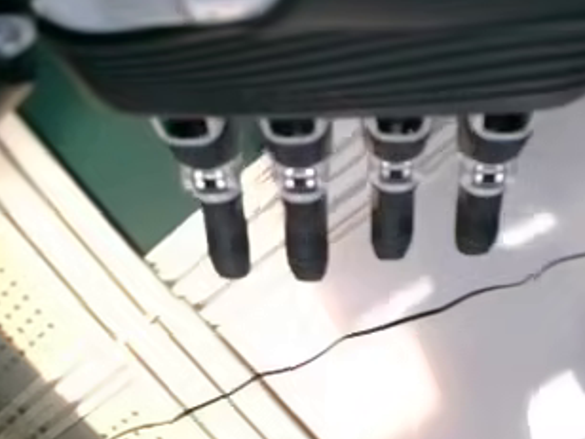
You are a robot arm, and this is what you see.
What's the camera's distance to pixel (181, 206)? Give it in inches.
Estimated at 29.6 inches.

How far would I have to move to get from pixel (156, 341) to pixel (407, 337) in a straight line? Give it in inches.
Somewhere around 11.3 inches.

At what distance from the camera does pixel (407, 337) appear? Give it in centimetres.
72.4 centimetres from the camera.

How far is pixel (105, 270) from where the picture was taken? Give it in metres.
Roughly 0.790 metres.

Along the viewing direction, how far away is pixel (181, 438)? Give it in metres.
That's 0.832 metres.

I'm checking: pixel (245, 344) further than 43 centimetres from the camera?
yes

